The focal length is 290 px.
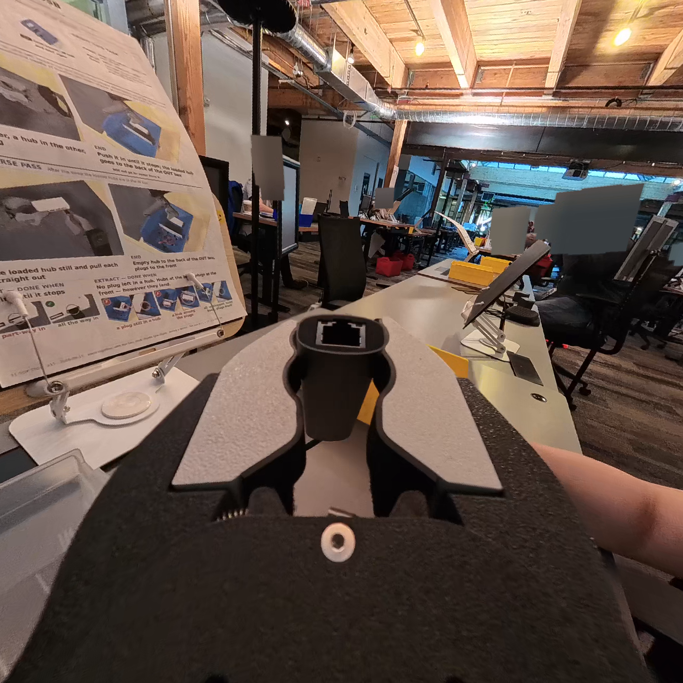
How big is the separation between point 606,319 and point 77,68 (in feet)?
7.950

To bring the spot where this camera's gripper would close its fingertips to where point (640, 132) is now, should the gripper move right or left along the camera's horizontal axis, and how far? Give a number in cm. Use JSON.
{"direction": "right", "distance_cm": 444.5}

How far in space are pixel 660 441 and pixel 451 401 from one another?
107.87 inches

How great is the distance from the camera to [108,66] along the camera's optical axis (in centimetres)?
36.2

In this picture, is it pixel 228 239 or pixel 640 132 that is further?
pixel 640 132

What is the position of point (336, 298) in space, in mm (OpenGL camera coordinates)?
(-28, 234, -1574)

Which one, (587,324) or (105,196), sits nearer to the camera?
(105,196)

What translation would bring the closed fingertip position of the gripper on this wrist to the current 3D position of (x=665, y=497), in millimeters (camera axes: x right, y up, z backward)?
(388, -195, -198)

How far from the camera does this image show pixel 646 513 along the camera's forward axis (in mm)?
336

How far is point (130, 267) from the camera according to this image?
0.347 metres

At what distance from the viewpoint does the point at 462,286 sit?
6.155ft

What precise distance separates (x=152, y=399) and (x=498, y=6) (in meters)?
5.521

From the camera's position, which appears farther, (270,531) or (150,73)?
(150,73)

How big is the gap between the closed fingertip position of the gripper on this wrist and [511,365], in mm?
945

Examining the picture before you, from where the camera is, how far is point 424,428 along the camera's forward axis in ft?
0.247

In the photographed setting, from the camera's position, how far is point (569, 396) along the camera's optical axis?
1.803m

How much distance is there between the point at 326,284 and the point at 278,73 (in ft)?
17.251

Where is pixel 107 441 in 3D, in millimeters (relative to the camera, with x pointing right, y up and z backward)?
(-317, -136, -388)

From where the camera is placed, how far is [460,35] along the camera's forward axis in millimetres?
3716

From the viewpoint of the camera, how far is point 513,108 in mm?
4549

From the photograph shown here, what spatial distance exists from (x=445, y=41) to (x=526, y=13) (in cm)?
94.0

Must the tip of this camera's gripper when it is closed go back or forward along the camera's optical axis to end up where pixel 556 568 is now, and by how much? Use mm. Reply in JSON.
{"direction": "back", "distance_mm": 94}

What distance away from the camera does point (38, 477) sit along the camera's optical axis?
241 mm

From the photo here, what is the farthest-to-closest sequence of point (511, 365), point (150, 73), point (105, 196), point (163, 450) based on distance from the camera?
point (511, 365)
point (150, 73)
point (105, 196)
point (163, 450)

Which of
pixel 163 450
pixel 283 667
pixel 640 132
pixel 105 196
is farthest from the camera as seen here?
pixel 640 132

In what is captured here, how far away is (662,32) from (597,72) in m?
0.729

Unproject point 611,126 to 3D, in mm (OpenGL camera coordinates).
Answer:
(3952, 3150, -4191)
